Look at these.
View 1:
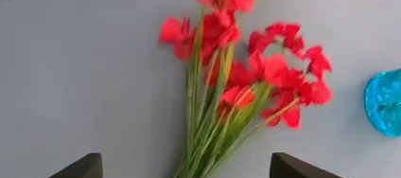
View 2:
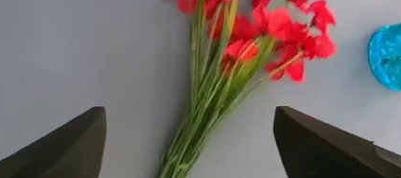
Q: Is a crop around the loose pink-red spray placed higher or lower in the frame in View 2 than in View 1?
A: higher
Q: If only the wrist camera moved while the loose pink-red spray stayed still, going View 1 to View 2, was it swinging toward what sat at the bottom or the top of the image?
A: the bottom
